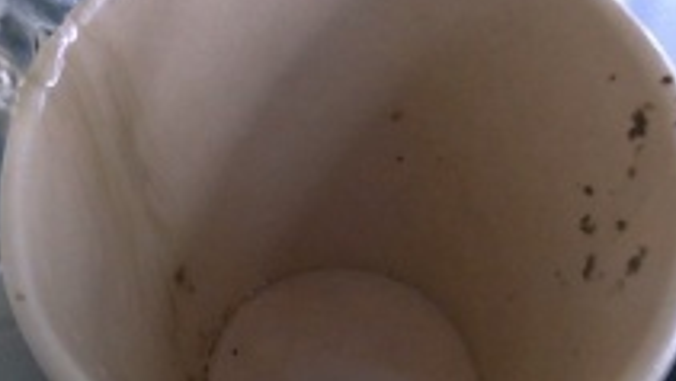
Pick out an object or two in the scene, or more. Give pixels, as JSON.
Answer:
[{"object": "paper cup", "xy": [354, 209]}]

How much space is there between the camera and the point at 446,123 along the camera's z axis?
0.107 meters

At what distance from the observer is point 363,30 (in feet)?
0.323

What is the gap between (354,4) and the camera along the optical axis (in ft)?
0.314

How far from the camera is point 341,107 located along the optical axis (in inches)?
4.43

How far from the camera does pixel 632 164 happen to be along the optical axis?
8.0cm

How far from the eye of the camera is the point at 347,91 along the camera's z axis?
4.31 inches
